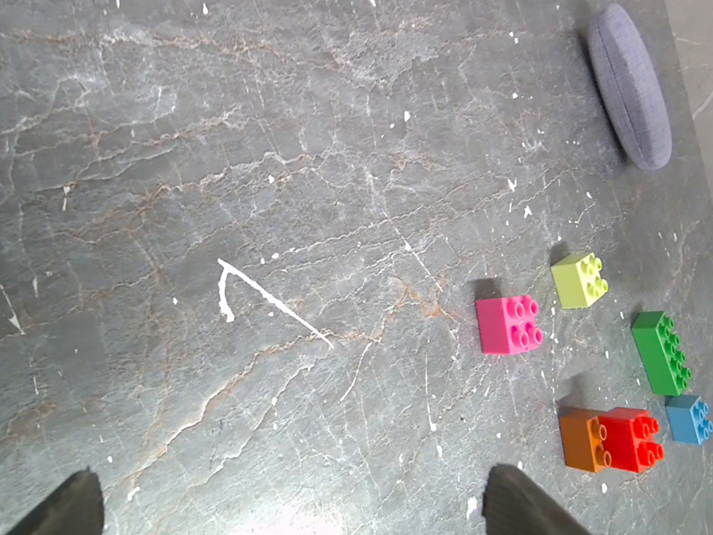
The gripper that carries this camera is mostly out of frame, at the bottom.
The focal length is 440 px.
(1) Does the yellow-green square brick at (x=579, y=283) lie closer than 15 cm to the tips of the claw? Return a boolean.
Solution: False
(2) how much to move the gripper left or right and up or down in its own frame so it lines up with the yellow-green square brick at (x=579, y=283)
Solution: 21.1 cm to the right, then 7.7 cm down
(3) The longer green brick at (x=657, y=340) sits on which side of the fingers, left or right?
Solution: Right
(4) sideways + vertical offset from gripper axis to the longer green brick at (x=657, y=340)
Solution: 32.4 cm to the right, then 15.4 cm down
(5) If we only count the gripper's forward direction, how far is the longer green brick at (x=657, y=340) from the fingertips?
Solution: ~25.2 cm
